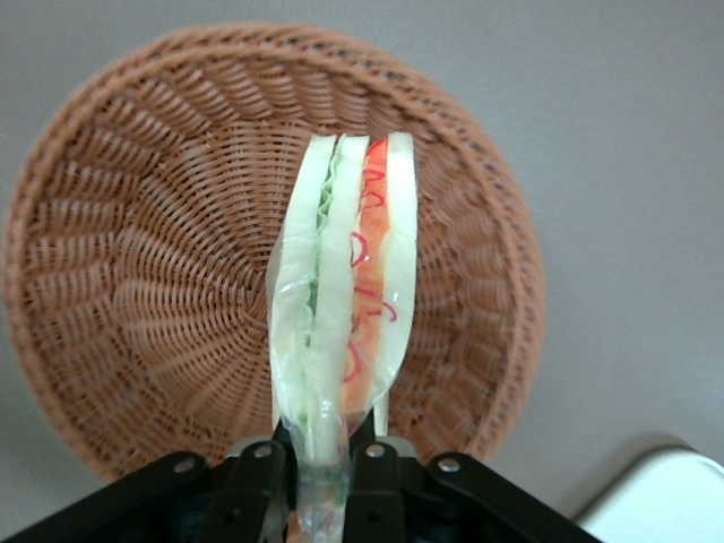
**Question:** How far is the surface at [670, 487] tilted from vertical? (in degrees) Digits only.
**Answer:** 89

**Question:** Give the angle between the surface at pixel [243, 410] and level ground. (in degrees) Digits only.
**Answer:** 2

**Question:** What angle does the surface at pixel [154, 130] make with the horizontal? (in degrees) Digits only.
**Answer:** 63

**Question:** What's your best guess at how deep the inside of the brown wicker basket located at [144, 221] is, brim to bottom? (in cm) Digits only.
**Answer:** 4.8

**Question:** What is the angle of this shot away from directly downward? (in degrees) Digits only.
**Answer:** 11

